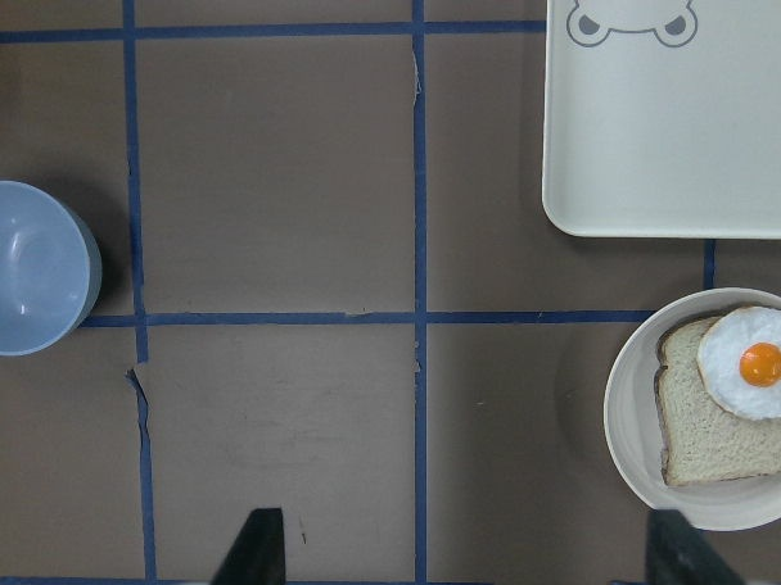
(1) Please say whether the fried egg at (758, 352) lies to the right of the robot's hand.
Solution: Yes
(2) Work out how far left or right the bread at (712, 445) is from the claw.
Solution: Right by 227 millimetres
(3) how far is the plate at (740, 503) away from the gripper tips
Solution: ~433 millimetres
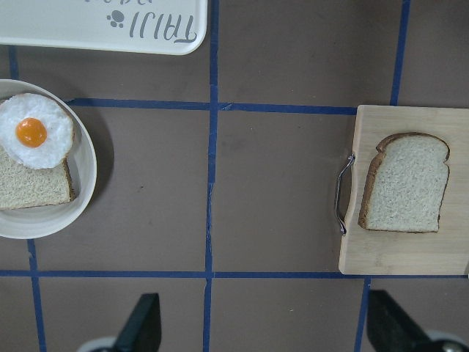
(4) Please say whether the fried egg at (37, 128) lies to the right of the robot's hand.
Solution: No
(5) Work out how far left or right the plate at (38, 221) is from the claw.
Solution: Left by 271 millimetres
(6) how far is the bread at (407, 175) away from the gripper tips
Solution: ~360 millimetres
